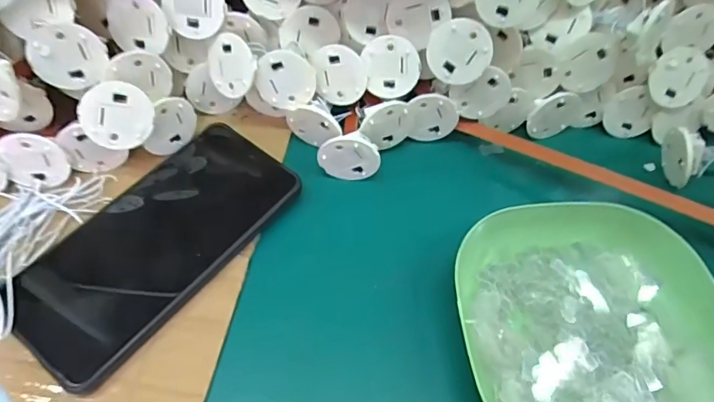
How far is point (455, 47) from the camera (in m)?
0.30
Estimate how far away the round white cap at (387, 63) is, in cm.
31.6
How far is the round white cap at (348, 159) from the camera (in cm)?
31.6
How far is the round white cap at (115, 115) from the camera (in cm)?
28.5
